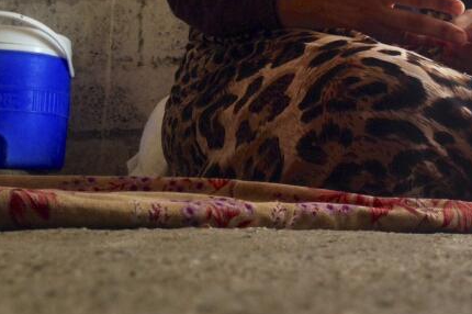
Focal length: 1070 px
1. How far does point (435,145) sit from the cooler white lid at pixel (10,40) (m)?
1.24
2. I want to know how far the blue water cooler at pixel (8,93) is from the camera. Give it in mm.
2336
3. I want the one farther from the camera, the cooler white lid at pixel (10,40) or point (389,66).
cooler white lid at pixel (10,40)
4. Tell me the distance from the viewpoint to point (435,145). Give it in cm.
148
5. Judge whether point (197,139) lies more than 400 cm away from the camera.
no
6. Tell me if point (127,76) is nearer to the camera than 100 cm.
no
